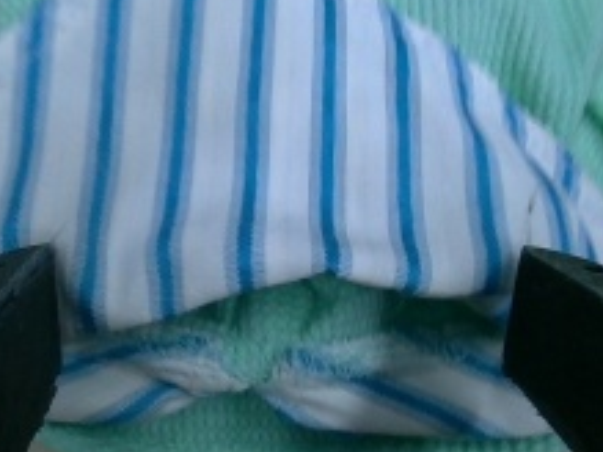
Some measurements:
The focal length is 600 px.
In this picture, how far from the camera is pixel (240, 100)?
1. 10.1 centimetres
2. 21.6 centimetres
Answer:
1.
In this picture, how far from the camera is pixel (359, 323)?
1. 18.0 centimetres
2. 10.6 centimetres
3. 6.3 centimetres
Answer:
2.
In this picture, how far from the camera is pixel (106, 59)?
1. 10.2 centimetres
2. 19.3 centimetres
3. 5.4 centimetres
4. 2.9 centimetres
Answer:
1.
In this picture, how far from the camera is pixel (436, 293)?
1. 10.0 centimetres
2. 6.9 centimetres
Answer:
1.
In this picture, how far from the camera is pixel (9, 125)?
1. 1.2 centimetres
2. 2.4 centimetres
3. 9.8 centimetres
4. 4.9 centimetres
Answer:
3.
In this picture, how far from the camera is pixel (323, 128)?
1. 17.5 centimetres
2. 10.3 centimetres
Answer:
2.
